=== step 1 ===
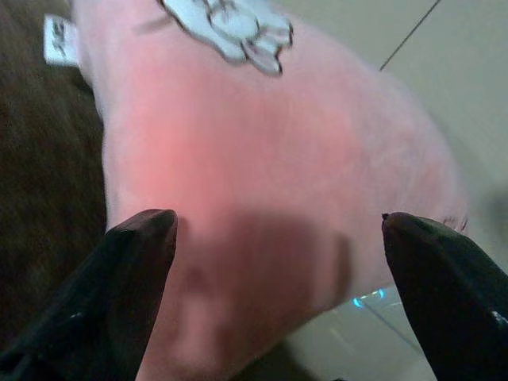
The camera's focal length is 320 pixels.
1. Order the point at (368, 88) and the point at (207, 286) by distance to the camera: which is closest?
The point at (207, 286)
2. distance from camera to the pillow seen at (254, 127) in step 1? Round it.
Roughly 15 cm
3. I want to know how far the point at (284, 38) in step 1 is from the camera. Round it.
Roughly 18 cm
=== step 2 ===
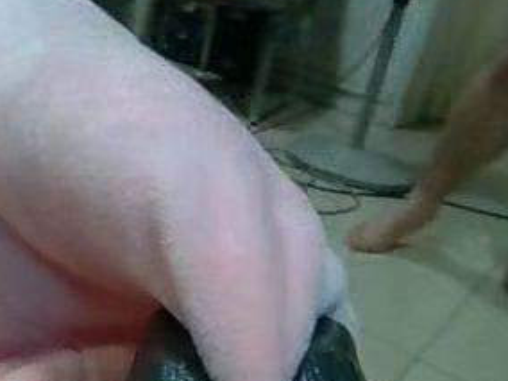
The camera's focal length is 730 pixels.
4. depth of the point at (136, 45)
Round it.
Roughly 14 cm
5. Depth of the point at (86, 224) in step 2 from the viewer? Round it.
Roughly 9 cm
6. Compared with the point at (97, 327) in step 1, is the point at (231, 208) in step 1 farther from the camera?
Yes
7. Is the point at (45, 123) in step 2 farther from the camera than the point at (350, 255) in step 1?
No
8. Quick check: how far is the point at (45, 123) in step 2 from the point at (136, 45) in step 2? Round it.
Roughly 4 cm
